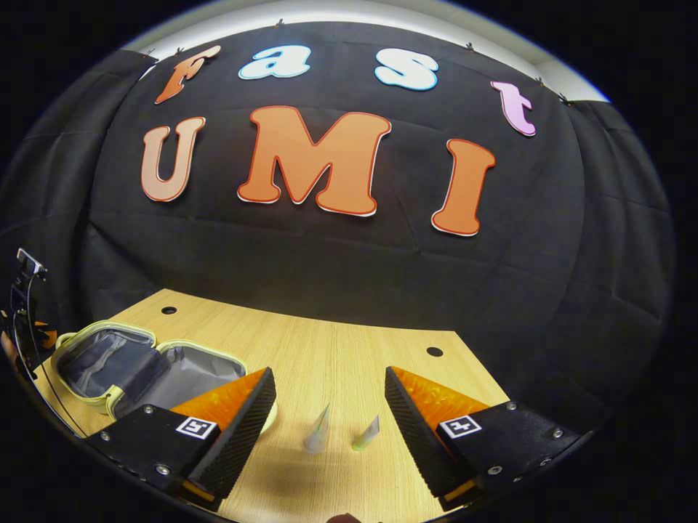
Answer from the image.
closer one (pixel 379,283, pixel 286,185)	pixel 286,185
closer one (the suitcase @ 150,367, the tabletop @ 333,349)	suitcase
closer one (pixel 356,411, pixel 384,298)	pixel 356,411
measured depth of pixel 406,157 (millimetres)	504
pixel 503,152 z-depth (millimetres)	487
